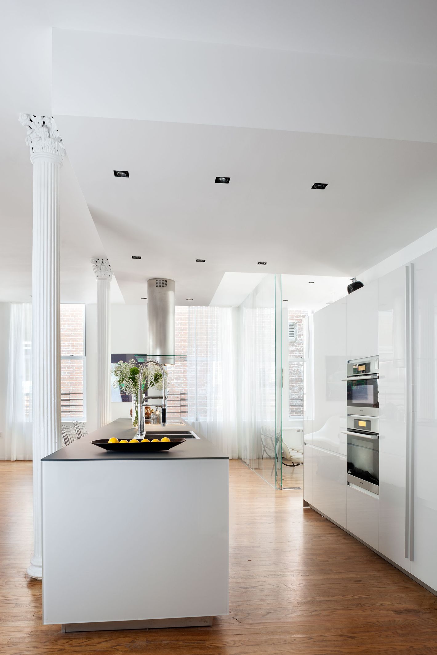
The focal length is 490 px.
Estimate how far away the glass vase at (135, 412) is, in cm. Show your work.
Opposite edges: (134, 394), (134, 427)
True span ≈ 33.6 cm
Span in the image = 427 - 394 = 33 px
Distance from the camera = focal length × true span / span in the image = 490 × 33.6 / 33 = 498.9 cm
